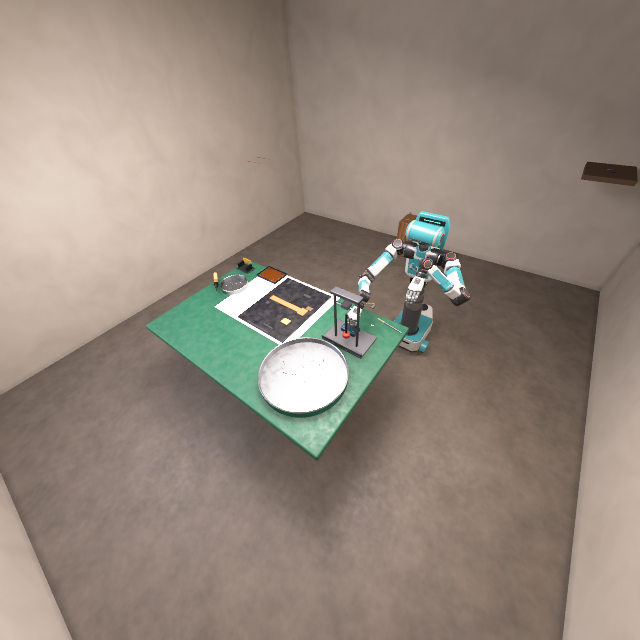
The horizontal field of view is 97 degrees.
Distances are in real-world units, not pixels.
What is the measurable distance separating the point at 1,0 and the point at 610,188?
5.107 m

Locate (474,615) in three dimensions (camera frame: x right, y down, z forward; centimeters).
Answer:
(83.0, 158.7, 151.2)

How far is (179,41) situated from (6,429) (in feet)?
12.975

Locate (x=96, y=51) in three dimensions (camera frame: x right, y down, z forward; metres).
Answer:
(-1.869, -2.245, 2.352)

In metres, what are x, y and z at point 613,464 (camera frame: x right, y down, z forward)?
(1.747, 0.860, 1.675)

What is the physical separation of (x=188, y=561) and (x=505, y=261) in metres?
4.396

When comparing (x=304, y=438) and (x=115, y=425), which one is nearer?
(x=304, y=438)

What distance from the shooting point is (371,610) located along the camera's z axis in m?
1.548

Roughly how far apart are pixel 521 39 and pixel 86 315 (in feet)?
16.388

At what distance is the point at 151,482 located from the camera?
2.082 m

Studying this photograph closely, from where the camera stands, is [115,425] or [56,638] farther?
[115,425]

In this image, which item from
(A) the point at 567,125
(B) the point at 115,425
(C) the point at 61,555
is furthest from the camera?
(A) the point at 567,125

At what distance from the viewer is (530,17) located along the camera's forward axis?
2.401 meters

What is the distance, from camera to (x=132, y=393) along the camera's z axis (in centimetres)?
264.6

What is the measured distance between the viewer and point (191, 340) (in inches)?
80.85

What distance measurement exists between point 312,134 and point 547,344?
13.543ft

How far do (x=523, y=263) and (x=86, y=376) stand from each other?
16.845ft

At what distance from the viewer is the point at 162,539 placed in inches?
72.15

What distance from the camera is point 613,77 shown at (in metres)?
2.328

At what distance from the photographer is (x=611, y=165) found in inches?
97.91

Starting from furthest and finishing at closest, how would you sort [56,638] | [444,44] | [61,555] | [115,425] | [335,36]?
[335,36] > [444,44] > [115,425] > [61,555] > [56,638]

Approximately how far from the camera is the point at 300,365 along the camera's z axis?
1827 millimetres
